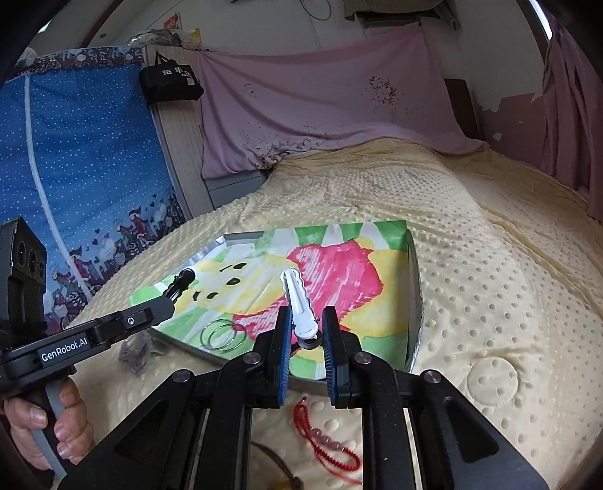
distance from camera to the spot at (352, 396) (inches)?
2.6 inches
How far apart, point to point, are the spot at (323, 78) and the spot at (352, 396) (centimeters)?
171.2 centimeters
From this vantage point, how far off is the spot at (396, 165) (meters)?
0.788 meters
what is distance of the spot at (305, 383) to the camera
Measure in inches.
5.6 inches
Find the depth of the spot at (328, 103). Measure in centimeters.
129.0 centimeters
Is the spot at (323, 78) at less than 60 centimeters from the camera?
no
